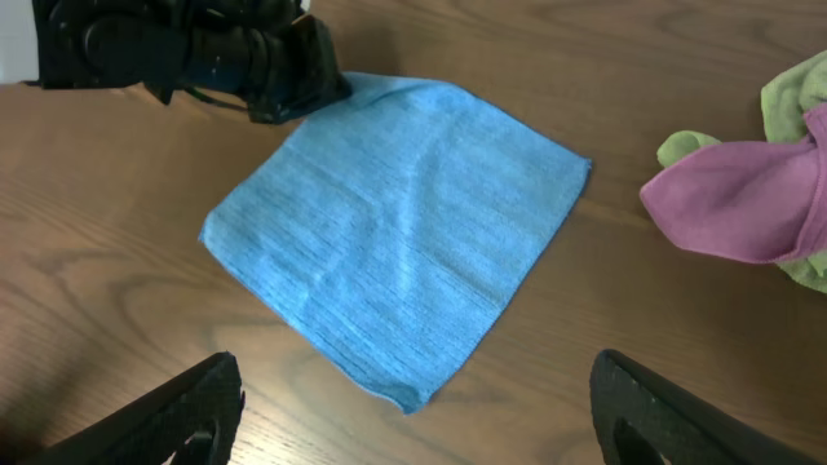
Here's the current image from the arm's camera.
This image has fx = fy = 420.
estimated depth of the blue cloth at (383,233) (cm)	41.5
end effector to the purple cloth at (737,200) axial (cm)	25.5
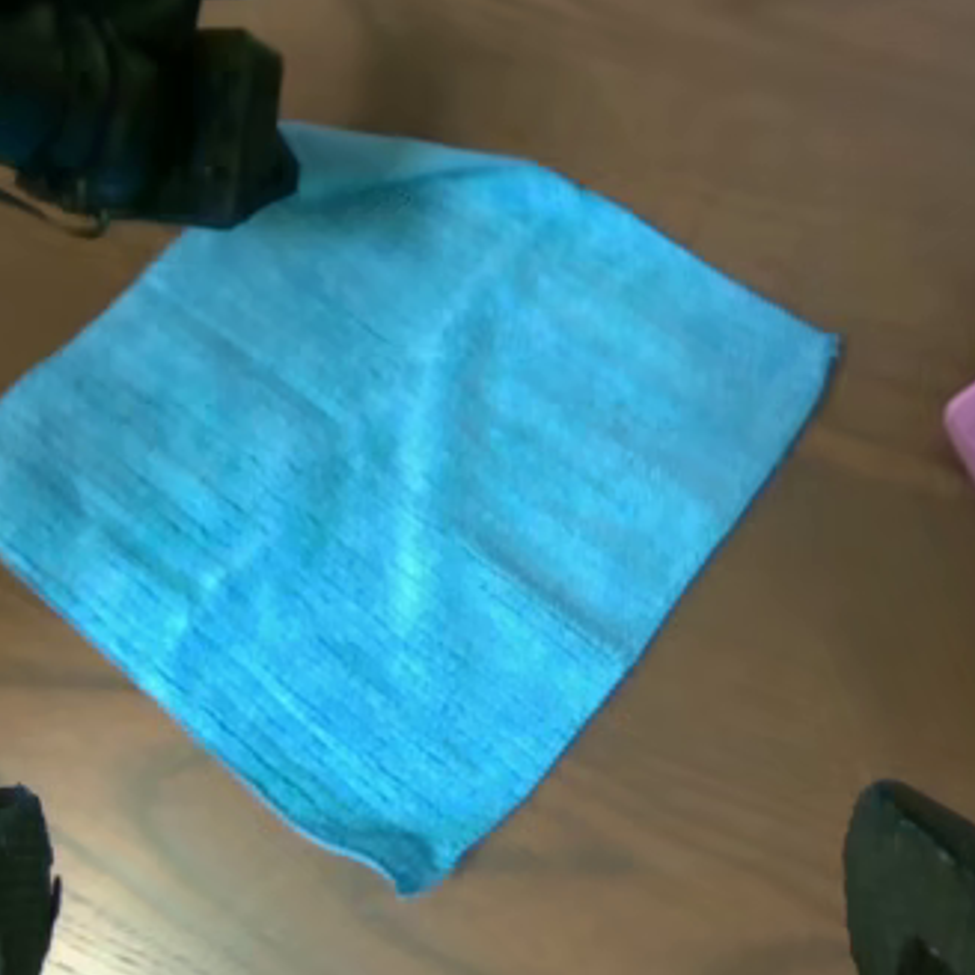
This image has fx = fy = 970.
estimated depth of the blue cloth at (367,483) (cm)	41.9
